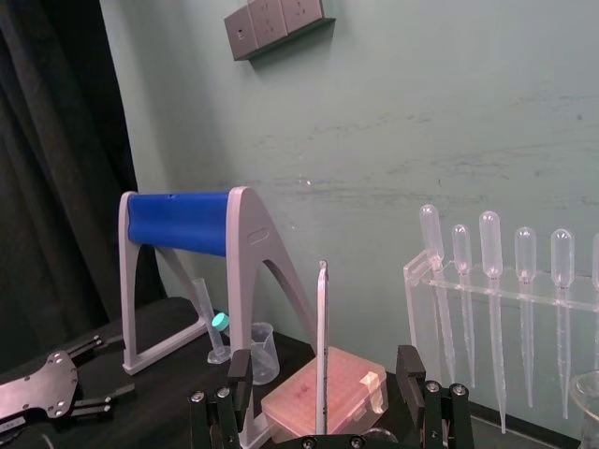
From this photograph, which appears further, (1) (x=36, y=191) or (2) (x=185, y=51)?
(2) (x=185, y=51)

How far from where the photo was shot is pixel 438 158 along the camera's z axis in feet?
2.00

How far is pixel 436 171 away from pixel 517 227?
0.497ft

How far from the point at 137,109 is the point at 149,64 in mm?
206

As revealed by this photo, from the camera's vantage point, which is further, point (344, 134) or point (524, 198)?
point (344, 134)

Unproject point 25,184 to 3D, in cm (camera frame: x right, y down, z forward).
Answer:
(-68.8, -11.4, 90.6)

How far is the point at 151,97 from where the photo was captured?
46.51 inches

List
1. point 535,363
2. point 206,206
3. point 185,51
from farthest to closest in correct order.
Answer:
point 185,51, point 535,363, point 206,206

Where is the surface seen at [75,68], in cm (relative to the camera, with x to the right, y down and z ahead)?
(-63.8, -45.4, 102.2)

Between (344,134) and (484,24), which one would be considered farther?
(344,134)

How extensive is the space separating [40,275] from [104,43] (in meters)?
0.69

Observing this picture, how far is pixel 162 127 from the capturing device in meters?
1.19

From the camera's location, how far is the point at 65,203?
84.8 cm

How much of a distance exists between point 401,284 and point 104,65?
1.04 metres

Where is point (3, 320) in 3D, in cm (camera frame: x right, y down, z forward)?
(-82.4, 24.7, 100.4)

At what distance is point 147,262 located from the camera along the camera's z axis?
4.017 feet

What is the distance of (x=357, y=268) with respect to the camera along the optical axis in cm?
81.3

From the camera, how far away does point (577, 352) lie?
53.6 cm

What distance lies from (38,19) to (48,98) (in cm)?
17.3

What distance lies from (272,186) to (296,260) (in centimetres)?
19.8

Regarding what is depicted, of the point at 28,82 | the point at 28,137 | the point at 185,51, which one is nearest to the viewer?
the point at 28,82

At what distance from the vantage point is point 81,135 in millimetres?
853

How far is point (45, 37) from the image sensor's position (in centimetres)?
80.7
